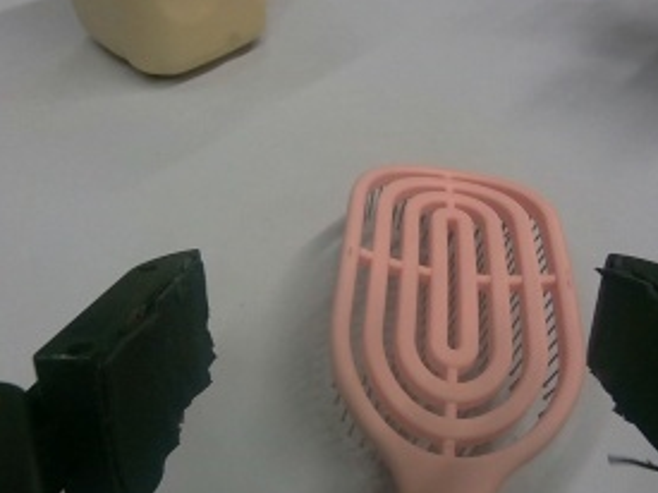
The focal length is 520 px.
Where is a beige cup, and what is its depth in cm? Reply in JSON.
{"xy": [171, 22], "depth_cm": 24.1}
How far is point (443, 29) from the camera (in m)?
0.320
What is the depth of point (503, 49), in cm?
31.0
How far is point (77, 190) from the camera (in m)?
0.217
